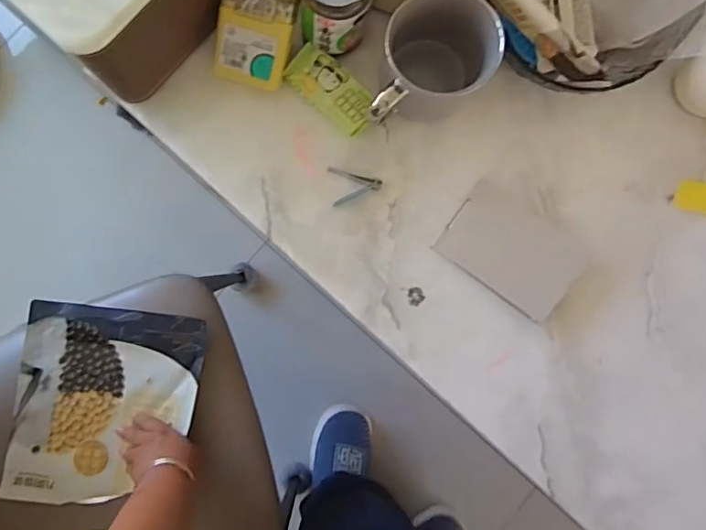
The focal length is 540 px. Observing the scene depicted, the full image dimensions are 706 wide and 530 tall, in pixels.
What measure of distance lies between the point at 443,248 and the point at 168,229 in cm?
204.9

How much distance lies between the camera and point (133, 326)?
77.4cm

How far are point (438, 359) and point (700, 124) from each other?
1.101 feet

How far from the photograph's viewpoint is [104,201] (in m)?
2.21

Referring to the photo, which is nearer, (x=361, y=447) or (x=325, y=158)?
(x=325, y=158)

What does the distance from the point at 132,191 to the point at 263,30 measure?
1.93 meters

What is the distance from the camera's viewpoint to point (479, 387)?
0.52 meters

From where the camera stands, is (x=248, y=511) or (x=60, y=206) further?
(x=60, y=206)

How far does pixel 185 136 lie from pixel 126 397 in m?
0.45

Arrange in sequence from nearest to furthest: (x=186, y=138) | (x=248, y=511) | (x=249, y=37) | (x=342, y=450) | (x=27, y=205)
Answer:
(x=249, y=37), (x=186, y=138), (x=248, y=511), (x=342, y=450), (x=27, y=205)

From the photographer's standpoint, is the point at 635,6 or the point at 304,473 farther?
the point at 304,473

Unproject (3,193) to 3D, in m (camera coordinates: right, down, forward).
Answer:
(-1.328, -0.268, 1.930)

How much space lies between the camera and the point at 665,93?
1.775 ft

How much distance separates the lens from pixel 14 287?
2.15 metres

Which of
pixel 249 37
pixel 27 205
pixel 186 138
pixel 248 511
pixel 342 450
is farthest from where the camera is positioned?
pixel 27 205

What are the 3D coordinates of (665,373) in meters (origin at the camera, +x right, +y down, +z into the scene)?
(0.282, 0.096, 0.537)

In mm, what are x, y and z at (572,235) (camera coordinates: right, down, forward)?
(202, -29, 527)

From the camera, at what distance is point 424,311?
1.704 ft

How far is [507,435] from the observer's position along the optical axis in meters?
0.52

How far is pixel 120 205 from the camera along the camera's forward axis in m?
2.28

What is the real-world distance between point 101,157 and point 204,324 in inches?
63.61

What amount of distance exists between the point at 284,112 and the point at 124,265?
2.01m

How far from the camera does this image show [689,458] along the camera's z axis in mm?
539
